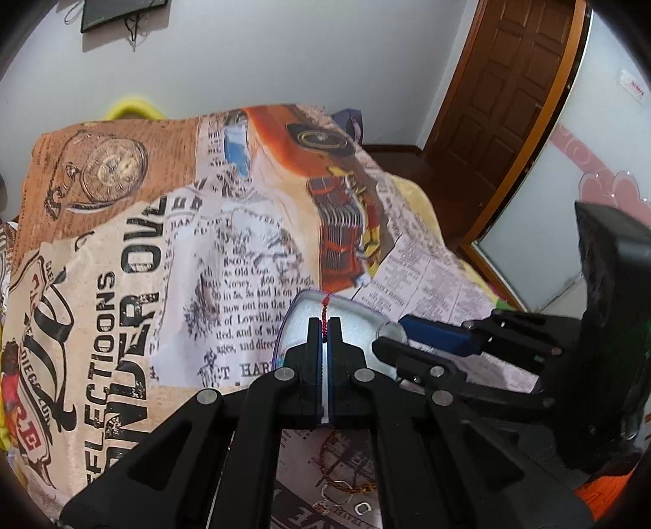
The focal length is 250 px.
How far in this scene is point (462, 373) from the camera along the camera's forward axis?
99 mm

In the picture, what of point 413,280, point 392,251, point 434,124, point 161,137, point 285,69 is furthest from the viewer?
point 434,124

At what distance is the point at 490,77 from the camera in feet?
3.54

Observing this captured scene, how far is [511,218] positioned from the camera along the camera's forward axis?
0.91 metres

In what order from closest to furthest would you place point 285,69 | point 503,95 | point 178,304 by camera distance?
point 178,304
point 285,69
point 503,95

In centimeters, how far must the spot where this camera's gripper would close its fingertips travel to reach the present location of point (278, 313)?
7.9

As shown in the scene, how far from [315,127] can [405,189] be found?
0.832 ft

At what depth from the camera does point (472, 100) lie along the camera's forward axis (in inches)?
50.80

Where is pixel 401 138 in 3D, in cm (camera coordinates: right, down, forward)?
(61.4, -101.1, 179.2)

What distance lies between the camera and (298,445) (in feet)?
0.46

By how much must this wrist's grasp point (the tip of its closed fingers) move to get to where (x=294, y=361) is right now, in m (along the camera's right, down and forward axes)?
(-0.012, 0.004, -0.039)

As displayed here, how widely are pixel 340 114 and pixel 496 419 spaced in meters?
1.43

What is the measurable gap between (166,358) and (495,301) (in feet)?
1.13

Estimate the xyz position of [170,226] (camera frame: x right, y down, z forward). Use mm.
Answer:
(-143, -33, 195)

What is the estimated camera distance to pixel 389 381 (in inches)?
2.96

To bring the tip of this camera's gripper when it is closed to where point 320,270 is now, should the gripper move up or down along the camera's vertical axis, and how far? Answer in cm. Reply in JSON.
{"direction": "up", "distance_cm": 2.7}

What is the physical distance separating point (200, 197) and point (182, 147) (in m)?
0.29

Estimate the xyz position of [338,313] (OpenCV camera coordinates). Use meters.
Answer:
(0.009, 0.038, 0.187)

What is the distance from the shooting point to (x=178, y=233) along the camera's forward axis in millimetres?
190

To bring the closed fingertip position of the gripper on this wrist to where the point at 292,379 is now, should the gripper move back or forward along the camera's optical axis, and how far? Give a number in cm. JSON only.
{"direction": "back", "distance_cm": 5.5}

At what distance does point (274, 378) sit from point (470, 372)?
0.20 metres

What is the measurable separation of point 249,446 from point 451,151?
2.08 metres

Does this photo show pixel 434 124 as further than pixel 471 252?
Yes

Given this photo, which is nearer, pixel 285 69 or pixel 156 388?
pixel 156 388

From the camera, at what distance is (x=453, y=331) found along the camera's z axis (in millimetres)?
131

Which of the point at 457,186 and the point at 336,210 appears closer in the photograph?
the point at 336,210

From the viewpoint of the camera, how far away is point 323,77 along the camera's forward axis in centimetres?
110.3
